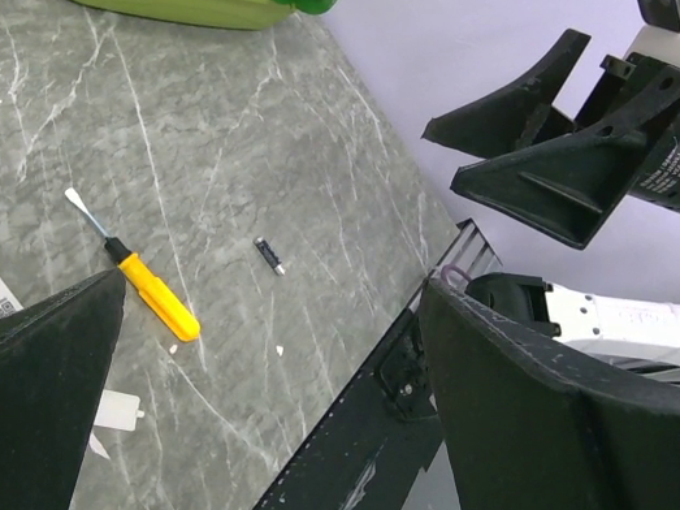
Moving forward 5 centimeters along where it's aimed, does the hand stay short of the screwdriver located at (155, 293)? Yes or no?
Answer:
yes
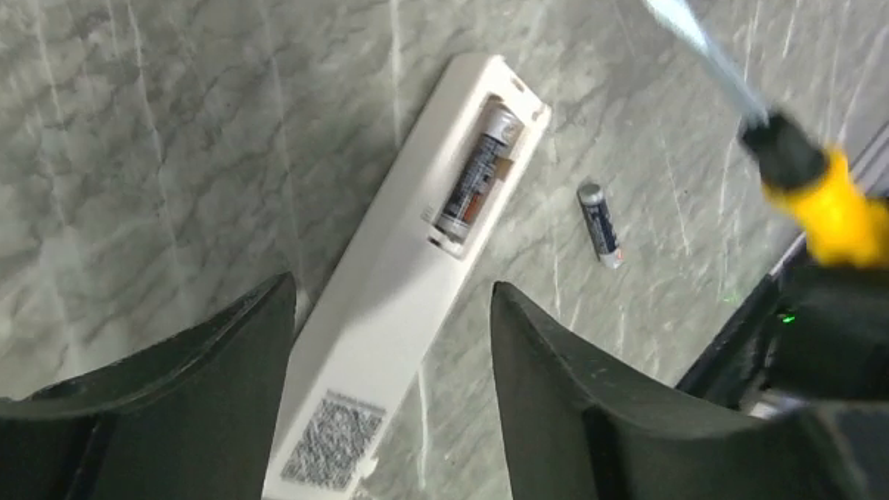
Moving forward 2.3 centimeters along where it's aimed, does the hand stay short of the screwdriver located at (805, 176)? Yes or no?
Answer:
no
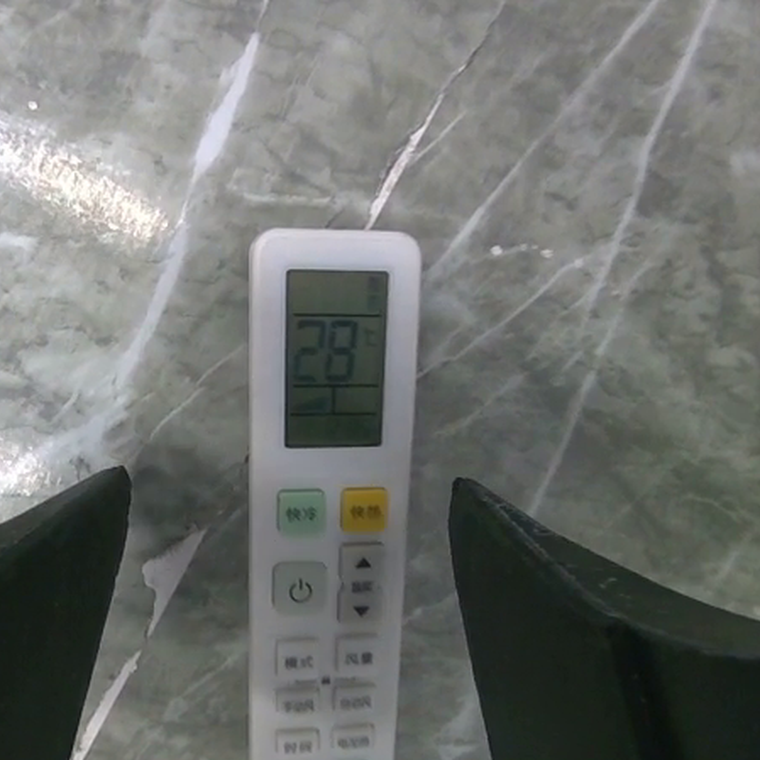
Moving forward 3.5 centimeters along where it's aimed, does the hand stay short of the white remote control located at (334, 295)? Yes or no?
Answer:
no
